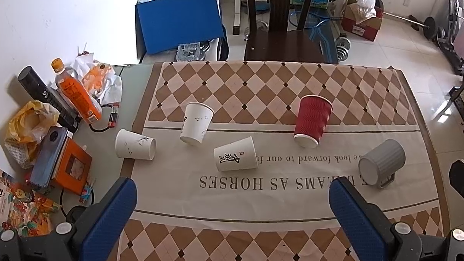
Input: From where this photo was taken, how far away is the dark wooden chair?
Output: 1243mm
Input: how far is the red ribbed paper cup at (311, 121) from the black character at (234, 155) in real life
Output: 200mm
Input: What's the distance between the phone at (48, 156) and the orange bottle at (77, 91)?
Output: 189mm
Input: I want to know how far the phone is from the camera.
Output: 423mm
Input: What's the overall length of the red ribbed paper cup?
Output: 130mm
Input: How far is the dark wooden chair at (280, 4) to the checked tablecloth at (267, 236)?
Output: 1208mm
